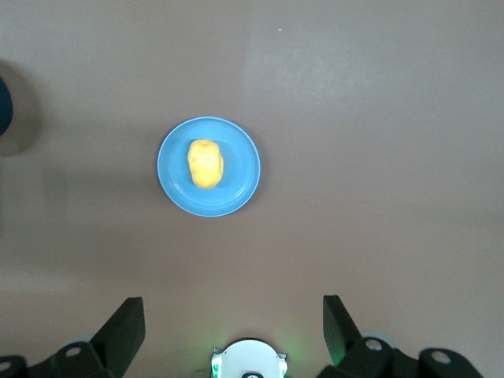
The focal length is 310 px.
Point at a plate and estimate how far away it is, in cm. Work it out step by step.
Position in the image: (217, 201)
Edges: (157, 166), (260, 166)
Span in the image = 260 − 157 = 103 px
True span ≈ 19.6 cm
Depth = focal length × true span ÷ span in the image = 310 × 19.6 ÷ 103 = 59.0 cm
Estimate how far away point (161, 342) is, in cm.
72.8
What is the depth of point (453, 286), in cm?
70.1
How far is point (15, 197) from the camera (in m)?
0.62
